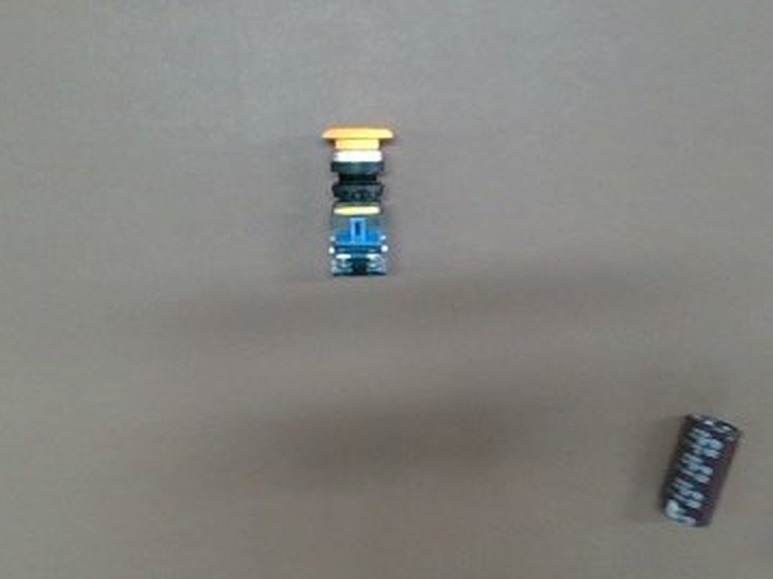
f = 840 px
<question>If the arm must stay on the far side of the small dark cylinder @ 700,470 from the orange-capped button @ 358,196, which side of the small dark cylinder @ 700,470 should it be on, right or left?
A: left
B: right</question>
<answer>B</answer>
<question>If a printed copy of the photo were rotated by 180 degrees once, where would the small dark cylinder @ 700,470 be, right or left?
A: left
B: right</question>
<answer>A</answer>
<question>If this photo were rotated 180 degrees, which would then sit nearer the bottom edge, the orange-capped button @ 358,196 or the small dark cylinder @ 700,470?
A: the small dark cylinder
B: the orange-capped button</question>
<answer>B</answer>
